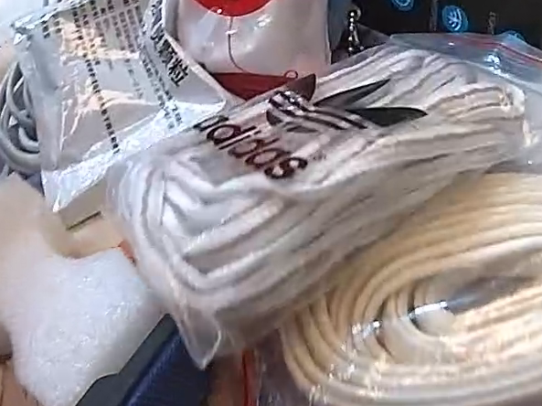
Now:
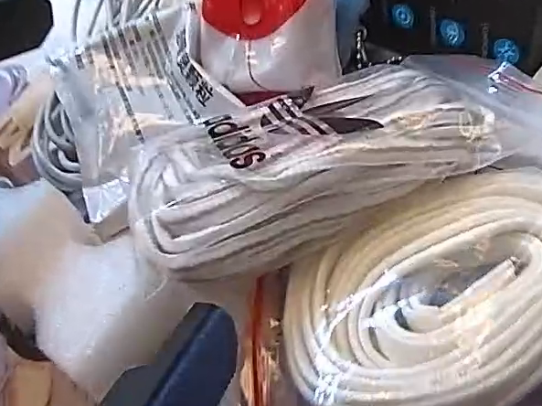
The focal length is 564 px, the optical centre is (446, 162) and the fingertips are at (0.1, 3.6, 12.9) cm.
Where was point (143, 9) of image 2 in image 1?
out of view
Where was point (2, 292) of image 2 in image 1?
out of view
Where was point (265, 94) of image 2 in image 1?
[246, 77]
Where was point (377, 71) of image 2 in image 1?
[376, 54]
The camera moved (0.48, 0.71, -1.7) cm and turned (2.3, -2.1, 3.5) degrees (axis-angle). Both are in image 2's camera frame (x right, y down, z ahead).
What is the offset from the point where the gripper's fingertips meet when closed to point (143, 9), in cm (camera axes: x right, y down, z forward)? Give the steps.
Match in image 1: out of view, so can't triangulate
Estimated depth ≈ 19.9 cm
Right of the camera ≈ -12.3 cm
Down from the camera ≈ -6.2 cm
From the fingertips = (right, down, depth) − fingertips = (-12.3, -6.2, 19.9) − (0.1, 3.6, 12.9) = (-12.4, -9.8, 7.0) cm
Between the fingers? no
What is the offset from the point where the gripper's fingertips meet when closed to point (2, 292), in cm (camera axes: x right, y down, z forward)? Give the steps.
Match in image 1: out of view, so can't triangulate
Estimated depth ≈ 11.5 cm
Right of the camera ≈ -12.2 cm
Down from the camera ≈ 3.5 cm
From the fingertips = (right, down, depth) − fingertips = (-12.2, 3.5, 11.5) − (0.1, 3.6, 12.9) = (-12.3, -0.1, -1.4) cm
Between the fingers? no
